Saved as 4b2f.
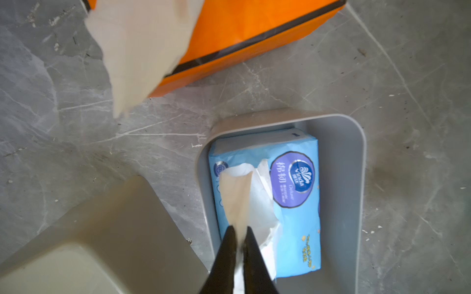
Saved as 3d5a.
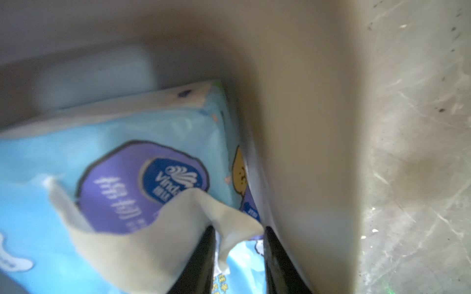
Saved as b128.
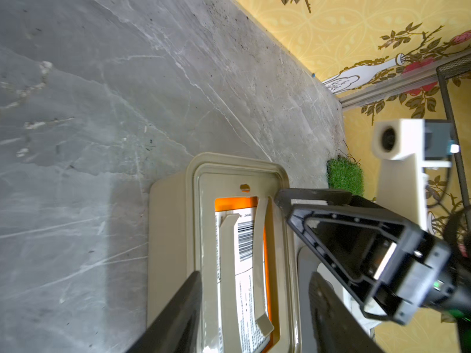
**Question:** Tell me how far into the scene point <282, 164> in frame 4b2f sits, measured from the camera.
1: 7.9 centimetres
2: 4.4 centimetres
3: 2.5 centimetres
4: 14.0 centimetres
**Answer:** 4

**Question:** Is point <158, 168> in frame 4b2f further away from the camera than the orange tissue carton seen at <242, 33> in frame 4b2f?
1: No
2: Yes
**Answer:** 2

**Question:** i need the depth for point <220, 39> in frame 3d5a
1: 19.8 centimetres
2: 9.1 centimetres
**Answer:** 2

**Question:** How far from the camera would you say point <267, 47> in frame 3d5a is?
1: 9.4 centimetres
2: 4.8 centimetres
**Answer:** 1

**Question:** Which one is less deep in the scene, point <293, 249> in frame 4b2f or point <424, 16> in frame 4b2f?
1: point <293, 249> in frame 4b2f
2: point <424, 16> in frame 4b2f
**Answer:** 1

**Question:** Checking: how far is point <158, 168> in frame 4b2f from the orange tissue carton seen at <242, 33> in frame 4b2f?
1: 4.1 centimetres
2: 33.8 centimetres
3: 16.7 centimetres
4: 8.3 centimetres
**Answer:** 3

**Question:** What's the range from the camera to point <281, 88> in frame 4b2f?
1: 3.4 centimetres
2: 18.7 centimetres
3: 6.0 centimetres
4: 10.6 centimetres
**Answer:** 2

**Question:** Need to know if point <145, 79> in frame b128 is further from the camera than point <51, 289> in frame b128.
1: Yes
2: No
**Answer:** 1

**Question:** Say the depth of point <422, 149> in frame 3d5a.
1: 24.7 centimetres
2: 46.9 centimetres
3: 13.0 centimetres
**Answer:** 3

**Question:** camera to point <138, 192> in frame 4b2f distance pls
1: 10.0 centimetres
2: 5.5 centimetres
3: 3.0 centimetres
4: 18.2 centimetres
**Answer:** 4

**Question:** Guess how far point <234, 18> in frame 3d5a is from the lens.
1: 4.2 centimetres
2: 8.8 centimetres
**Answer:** 2

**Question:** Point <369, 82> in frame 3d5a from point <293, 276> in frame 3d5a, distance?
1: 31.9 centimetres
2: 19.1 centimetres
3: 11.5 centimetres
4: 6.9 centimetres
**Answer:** 3

